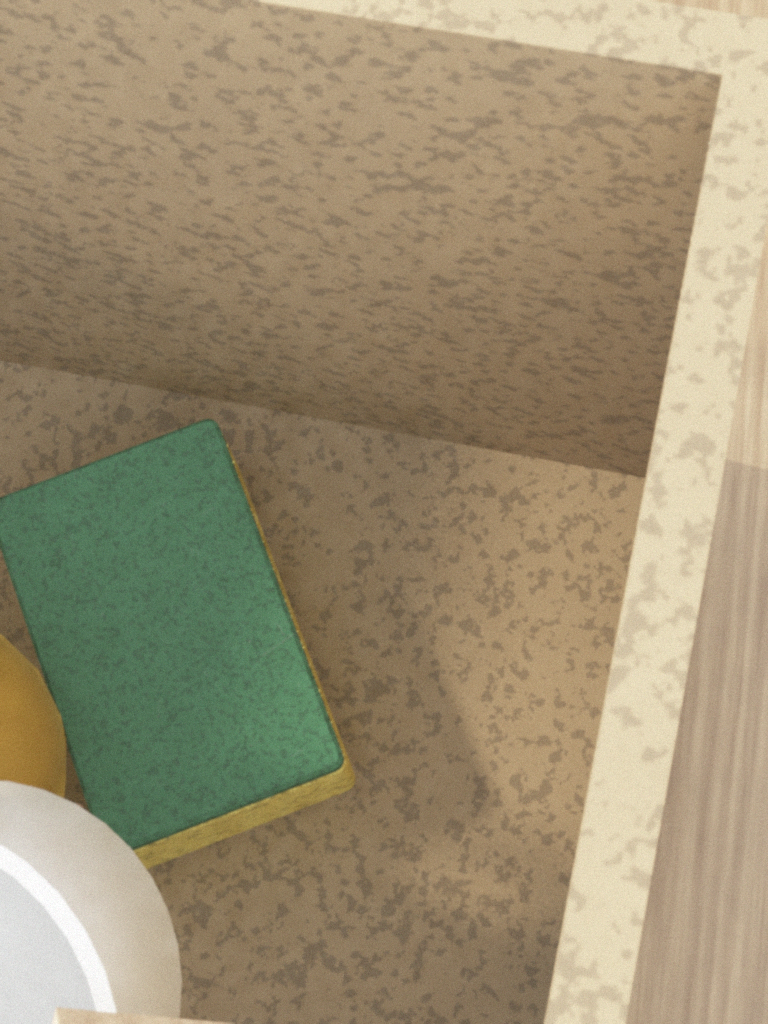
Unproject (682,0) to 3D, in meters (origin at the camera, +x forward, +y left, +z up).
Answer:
(0.561, -0.081, 0.139)

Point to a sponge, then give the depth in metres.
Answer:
[170,645], 0.479 metres

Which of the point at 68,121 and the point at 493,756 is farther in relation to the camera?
the point at 493,756

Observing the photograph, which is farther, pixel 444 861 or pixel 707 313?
pixel 444 861

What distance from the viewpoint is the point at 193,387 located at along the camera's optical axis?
529mm

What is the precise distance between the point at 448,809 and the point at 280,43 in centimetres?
22.7

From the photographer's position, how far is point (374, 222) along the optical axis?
0.399 meters

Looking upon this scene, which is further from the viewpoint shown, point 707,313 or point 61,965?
point 61,965

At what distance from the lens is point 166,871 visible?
504 mm

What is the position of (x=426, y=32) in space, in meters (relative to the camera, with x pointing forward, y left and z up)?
(0.321, -0.007, 0.074)

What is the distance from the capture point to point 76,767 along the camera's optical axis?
1.553 feet

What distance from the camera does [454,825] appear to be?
50.2 centimetres

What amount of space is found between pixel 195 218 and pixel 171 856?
0.165m

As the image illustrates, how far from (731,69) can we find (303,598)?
9.30 inches

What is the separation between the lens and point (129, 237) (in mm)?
435

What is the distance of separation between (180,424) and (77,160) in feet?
0.466

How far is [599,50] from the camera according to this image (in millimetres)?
316

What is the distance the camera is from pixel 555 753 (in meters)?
0.505
